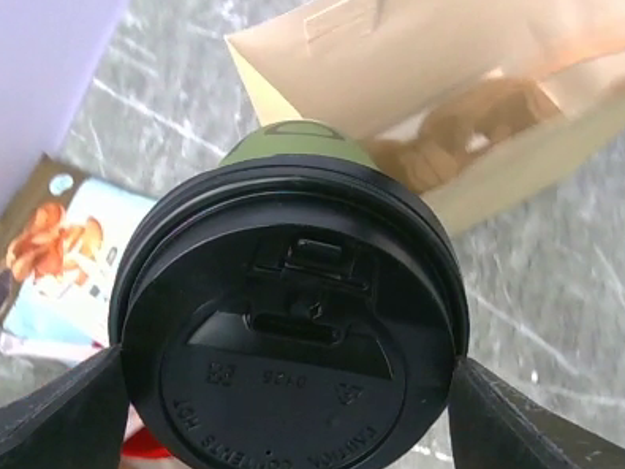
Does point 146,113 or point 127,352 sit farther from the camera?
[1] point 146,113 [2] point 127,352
1

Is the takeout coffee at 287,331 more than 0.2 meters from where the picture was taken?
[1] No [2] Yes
1

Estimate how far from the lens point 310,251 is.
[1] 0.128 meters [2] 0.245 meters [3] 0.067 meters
1

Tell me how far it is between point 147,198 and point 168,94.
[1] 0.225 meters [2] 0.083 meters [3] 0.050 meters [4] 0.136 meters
4

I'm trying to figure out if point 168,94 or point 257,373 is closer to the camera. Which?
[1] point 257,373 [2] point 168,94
1

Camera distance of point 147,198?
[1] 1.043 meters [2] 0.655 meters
2

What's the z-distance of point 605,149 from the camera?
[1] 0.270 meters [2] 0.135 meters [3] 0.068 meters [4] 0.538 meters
4

